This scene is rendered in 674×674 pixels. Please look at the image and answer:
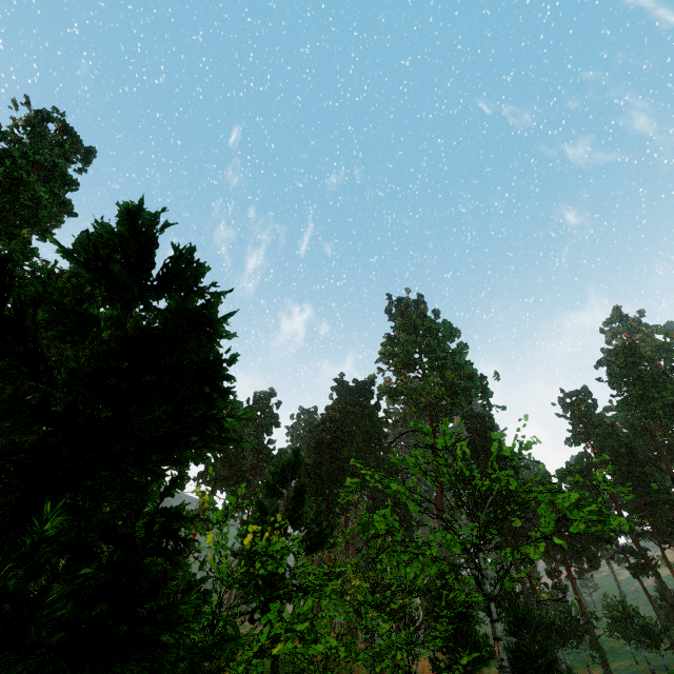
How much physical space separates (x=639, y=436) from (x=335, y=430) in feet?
170

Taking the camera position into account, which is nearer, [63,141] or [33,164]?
[33,164]

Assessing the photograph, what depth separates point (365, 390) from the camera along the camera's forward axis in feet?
200

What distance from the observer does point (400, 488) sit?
14805 mm

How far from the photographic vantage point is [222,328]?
15.0 ft

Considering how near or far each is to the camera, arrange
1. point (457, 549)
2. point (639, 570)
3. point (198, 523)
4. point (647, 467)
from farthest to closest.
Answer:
point (647, 467)
point (639, 570)
point (457, 549)
point (198, 523)

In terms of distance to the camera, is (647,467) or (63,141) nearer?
(63,141)

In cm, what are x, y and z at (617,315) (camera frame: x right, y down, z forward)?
(5903, -454, 7088)

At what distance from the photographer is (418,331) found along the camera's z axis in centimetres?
6134

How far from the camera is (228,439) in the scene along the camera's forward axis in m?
2.91

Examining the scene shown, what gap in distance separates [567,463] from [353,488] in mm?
54042

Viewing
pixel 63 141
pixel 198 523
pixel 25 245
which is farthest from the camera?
pixel 63 141

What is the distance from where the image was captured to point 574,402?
60.2m

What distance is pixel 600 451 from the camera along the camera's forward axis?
53.3 meters

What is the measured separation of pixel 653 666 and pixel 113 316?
70547 millimetres

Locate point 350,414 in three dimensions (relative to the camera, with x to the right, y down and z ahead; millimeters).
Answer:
(2217, 13035, 56750)

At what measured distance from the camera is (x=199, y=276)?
16.8 ft

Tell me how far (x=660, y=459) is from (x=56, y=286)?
83.1 metres

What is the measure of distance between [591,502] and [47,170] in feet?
141

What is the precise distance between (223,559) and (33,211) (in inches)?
1253

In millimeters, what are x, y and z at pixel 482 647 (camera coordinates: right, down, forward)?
(9143, 19442, 21125)

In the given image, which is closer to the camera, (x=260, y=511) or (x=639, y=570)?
(x=260, y=511)

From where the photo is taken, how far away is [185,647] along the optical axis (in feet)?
11.0
